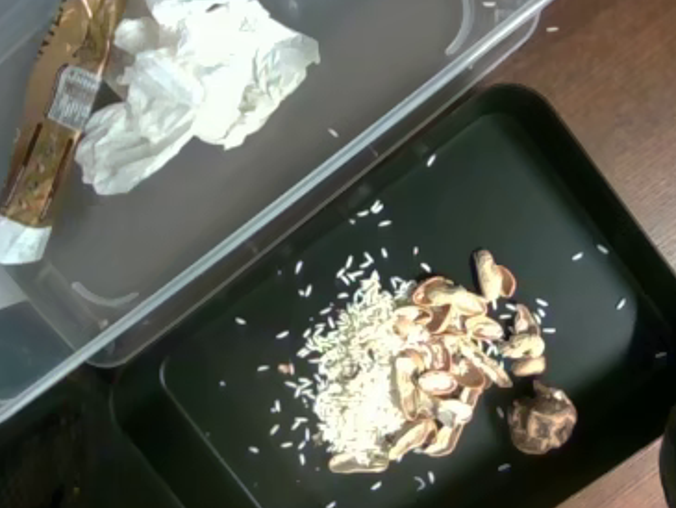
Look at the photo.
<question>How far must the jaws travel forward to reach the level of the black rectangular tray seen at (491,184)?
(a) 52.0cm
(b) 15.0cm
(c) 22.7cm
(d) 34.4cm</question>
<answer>(c)</answer>
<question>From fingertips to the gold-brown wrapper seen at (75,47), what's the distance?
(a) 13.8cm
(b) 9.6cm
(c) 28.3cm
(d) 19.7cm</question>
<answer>(c)</answer>
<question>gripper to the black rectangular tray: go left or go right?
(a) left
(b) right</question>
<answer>(b)</answer>
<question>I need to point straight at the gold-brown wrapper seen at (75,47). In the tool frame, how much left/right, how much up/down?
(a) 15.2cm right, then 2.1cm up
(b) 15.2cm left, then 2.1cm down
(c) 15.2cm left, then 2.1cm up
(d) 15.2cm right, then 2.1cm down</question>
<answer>(c)</answer>
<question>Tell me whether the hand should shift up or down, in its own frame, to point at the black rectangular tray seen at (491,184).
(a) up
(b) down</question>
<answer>(b)</answer>
